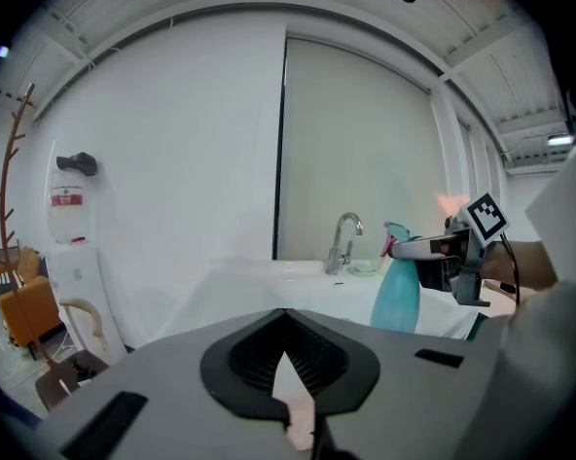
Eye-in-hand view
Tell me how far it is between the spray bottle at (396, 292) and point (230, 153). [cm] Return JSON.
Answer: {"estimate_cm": 68.7}
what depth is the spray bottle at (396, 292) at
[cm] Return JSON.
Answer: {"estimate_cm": 19.2}
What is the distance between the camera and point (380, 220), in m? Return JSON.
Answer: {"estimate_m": 0.846}
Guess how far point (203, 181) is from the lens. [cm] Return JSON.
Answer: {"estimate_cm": 54.2}
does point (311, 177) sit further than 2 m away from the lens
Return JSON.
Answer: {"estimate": false}
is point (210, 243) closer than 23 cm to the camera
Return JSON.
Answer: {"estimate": false}
